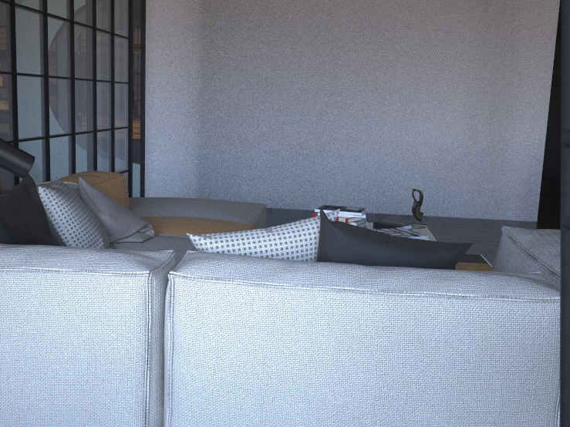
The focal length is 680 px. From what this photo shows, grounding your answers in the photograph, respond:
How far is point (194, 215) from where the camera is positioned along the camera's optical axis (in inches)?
167

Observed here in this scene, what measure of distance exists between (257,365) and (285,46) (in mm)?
5372

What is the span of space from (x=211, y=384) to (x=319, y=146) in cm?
523

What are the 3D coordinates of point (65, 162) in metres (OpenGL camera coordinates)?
(-1.47, 0.34, -4.54)

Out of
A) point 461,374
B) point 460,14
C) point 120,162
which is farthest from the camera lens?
point 460,14

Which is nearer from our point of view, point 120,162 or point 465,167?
point 120,162

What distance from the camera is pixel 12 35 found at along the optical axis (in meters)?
3.71

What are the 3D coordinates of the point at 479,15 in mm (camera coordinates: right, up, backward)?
(1834, 1877, -6540)

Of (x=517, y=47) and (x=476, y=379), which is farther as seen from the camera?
(x=517, y=47)

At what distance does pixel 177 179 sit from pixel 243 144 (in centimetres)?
77

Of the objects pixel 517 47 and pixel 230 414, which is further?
pixel 517 47

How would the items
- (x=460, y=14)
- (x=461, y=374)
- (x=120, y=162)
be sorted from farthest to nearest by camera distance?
(x=460, y=14) → (x=120, y=162) → (x=461, y=374)

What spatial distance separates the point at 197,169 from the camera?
6982 millimetres

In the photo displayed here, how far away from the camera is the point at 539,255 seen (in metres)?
2.23

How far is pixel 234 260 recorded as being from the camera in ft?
6.06

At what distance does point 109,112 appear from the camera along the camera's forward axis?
212 inches

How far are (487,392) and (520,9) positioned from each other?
561 centimetres

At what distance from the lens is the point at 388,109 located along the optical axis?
22.1 feet

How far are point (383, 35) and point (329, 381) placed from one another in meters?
5.42

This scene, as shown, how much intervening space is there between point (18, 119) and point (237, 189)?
334 cm

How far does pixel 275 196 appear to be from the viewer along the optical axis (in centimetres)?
697

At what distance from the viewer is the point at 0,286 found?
179 cm

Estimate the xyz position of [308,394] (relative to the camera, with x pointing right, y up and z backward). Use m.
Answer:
(0.06, -0.46, -1.73)
